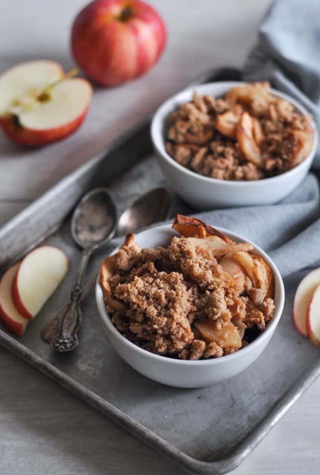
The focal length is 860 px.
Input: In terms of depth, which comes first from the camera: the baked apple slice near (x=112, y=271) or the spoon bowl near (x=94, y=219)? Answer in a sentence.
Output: In this photo, of the baked apple slice near (x=112, y=271) and the spoon bowl near (x=94, y=219), the one closer to the camera is the baked apple slice.
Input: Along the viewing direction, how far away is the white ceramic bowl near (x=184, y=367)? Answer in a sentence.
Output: The camera sees the white ceramic bowl near (x=184, y=367) at a depth of 18.9 inches.
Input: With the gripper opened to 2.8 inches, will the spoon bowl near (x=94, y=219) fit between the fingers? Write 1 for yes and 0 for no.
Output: 1
